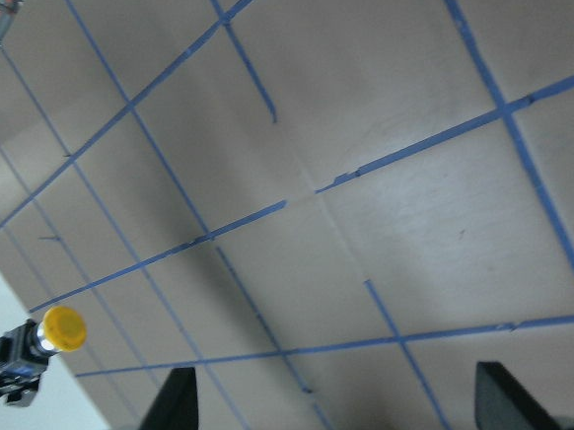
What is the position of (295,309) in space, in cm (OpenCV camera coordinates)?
(1.3, 14.9, 72.2)

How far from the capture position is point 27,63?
827 mm

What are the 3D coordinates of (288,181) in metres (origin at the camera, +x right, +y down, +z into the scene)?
(0.002, -0.045, 0.616)

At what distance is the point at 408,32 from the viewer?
44.6 centimetres

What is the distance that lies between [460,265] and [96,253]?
77.2 cm

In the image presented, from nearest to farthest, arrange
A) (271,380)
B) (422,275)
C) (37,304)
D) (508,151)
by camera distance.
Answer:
(508,151) → (422,275) → (271,380) → (37,304)

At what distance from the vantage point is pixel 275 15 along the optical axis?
1.698ft

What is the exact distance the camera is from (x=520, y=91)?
16.31 inches

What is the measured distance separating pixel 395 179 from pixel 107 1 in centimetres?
48.0

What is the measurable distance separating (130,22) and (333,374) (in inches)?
24.17

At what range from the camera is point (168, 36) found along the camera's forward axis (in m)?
0.619

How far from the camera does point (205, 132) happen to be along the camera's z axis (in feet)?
2.163

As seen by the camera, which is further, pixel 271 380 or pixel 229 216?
pixel 271 380

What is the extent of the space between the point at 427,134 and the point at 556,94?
126 mm

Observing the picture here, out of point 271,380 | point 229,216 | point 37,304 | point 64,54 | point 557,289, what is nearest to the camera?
point 557,289

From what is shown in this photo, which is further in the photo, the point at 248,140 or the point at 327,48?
the point at 248,140

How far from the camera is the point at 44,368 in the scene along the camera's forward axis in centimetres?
43.7

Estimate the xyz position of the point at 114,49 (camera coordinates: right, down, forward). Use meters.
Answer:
(-0.257, -0.247, 0.687)

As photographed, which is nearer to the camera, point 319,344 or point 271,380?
point 319,344

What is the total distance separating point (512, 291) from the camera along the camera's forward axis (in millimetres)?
507

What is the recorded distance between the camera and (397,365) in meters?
0.654

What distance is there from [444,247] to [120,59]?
535mm

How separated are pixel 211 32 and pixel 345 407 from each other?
2.018 ft
